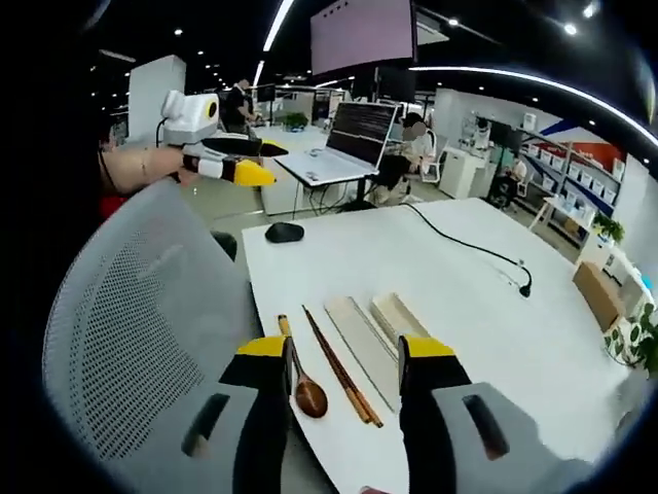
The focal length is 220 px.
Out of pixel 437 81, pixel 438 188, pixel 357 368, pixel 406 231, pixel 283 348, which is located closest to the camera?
pixel 283 348

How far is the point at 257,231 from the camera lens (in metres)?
0.574

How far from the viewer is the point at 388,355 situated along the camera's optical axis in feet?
1.001

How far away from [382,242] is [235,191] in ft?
9.624

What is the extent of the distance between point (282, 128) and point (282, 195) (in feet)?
6.065

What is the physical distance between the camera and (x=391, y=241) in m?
0.590

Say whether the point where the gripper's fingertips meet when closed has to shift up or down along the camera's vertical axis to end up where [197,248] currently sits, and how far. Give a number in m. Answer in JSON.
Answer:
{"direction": "up", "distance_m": 0.044}

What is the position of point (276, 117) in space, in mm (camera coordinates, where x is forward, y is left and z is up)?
(3680, 1252, 2441)

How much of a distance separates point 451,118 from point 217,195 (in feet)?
18.931

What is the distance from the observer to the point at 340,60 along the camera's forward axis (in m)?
0.654

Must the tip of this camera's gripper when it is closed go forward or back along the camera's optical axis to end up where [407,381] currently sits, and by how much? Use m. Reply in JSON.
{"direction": "back", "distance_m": 0.053}

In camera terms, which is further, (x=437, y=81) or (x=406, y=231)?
(x=437, y=81)

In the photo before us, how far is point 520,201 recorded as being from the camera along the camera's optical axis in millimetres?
3724

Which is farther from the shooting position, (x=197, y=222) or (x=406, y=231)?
(x=406, y=231)

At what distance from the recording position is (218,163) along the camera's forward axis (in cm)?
21.9

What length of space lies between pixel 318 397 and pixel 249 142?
1.237 feet

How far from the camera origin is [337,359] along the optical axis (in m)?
0.295

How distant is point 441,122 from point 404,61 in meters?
5.500

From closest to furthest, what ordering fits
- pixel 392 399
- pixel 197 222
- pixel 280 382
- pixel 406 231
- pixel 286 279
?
1. pixel 280 382
2. pixel 392 399
3. pixel 197 222
4. pixel 286 279
5. pixel 406 231

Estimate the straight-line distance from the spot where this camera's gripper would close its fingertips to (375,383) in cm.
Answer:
20.6

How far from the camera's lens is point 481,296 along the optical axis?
423 millimetres

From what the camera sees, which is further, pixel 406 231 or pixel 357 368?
pixel 406 231

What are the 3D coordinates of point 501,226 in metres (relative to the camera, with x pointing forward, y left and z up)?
(0.776, -0.720, 0.065)

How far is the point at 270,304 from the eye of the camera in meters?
0.375

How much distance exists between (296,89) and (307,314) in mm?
5563

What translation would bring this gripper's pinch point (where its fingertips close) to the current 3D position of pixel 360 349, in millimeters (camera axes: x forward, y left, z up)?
(186, -22, -115)

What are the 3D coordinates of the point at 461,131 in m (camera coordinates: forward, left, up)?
(4.573, -3.211, 2.914)
